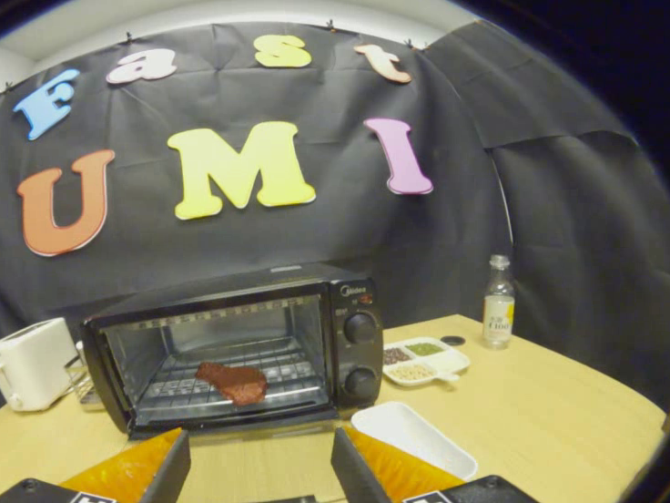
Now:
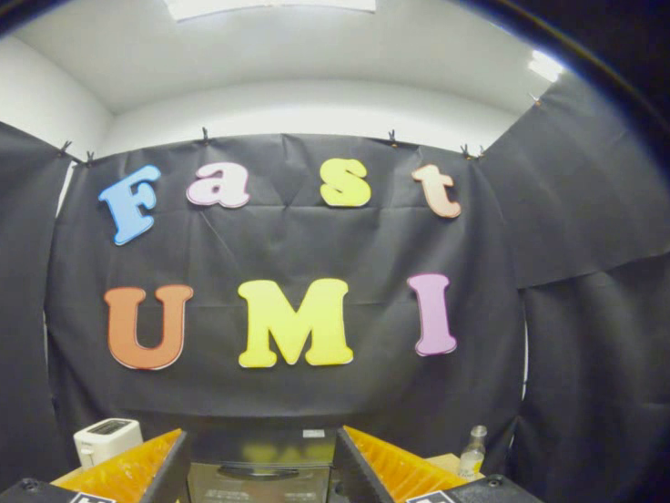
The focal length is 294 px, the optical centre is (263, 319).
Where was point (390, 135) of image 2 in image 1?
[328, 23]
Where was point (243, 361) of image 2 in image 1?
[181, 212]
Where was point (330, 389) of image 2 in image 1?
[294, 233]
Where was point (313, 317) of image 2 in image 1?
[260, 157]
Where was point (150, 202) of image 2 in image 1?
[67, 95]
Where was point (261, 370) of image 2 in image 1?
[205, 220]
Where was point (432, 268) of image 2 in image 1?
[390, 116]
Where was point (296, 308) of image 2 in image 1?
[238, 150]
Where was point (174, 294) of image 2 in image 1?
[93, 161]
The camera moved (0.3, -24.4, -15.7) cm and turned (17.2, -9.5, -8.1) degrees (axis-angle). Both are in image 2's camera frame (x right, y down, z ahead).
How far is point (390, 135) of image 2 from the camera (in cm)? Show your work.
Same point in image 1: (328, 23)
Lens distortion: too large to triangulate
Depth ≈ 97.7 cm
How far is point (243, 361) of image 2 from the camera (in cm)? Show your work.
Same point in image 1: (181, 212)
Lens distortion: too large to triangulate
Depth ≈ 88.6 cm
